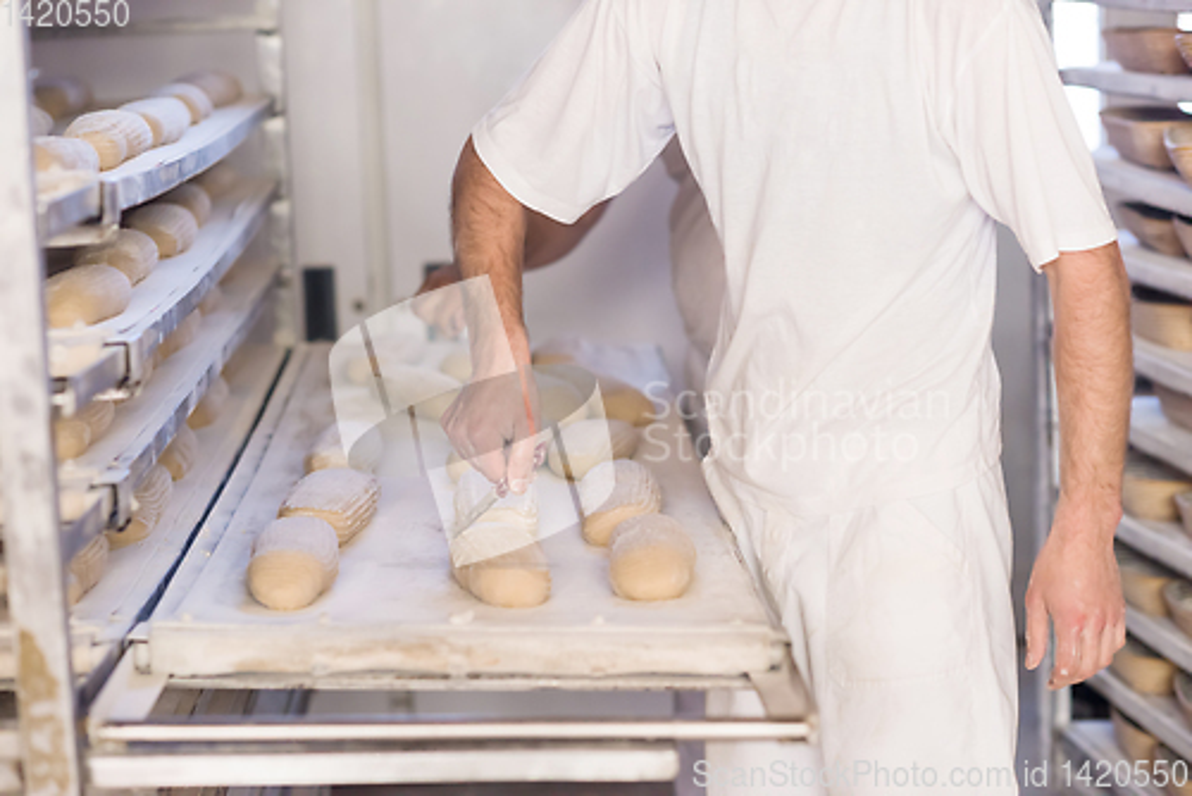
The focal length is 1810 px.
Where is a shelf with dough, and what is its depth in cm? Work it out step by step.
Location: (425, 594)
Opposite edges: (182, 566), (764, 604)
Apparent size = √((764 − 182)² + (604 − 566)²) = 583 px
Actual size ≈ 64.2 cm
Distance from the camera = focal length × actual size / apparent size = 1810 × 64.2 / 583 = 199.3 cm
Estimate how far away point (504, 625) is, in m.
1.976
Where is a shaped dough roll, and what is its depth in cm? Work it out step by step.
Location: (334, 501)
Opposite edges: (287, 499), (377, 501)
Apparent size = √((377 − 287)² + (501 − 499)²) = 90 px
Actual size ≈ 11.1 cm
Distance from the camera = focal length × actual size / apparent size = 1810 × 11.1 / 90 = 223.2 cm
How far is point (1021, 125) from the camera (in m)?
1.989
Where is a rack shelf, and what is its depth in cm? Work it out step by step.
Location: (172, 392)
Opposite edges: (98, 484), (275, 263)
Apparent size = √((275 − 98)² + (484 − 263)²) = 283 px
Actual size ≈ 34.6 cm
Distance from the camera = focal length × actual size / apparent size = 1810 × 34.6 / 283 = 221.3 cm
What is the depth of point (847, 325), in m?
2.144
